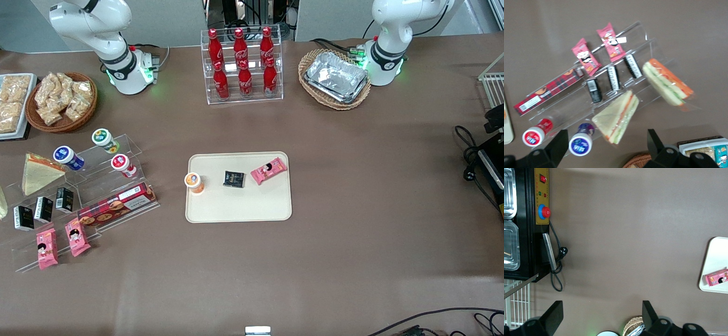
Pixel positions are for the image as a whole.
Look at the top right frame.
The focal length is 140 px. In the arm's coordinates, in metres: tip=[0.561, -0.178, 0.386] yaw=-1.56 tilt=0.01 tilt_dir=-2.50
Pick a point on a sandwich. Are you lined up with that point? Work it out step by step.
Sandwich: at (667, 82)
Where the gripper would land: (614, 90)
Gap right in the image ≈ 0.132 m
Gap up in the image ≈ 0.030 m
Image right, in the arm's axes = (cos(yaw), sin(yaw)) = (cos(-1.56), sin(-1.56)) = (0.011, -1.000)
Image up, in the arm's axes = (-sin(yaw), cos(yaw)) = (1.000, 0.011)
Move = gap right * image right + gap up * image up = 0.132 * (0.011, -1.000) + 0.030 * (1.000, 0.011) = (0.031, -0.132) m
New position = tip + move = (0.561, -0.178) + (0.031, -0.132) = (0.592, -0.310) m
Length of the move = sqrt(0.031^2 + (-0.132)^2) = 0.136 m
Lined up (within 0.02 m)? 0.136 >= 0.02, so no
